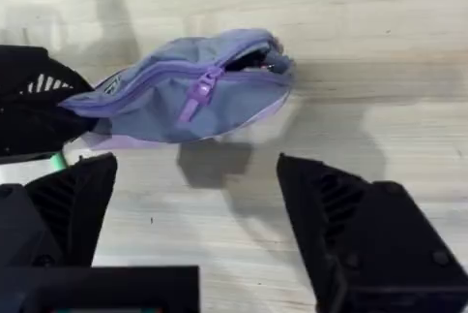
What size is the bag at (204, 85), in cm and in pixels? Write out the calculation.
True size ~ 16.5 cm
Opposite edges: (98, 118), (288, 59)
Size in pixels = sqrt((288 - 98)**2 + (118 - 59)**2) = 199 px
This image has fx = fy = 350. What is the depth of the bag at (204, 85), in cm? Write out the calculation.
Distance = focal length * true size / size in pixels = 350 * 16.5 / 199 = 29.0 cm
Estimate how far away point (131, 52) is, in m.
0.375
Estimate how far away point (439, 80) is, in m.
0.310
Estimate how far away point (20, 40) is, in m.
0.405
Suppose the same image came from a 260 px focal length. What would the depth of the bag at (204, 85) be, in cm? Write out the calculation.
Distance = focal length * true size / size in pixels = 260 * 16.5 / 199 = 21.6 cm
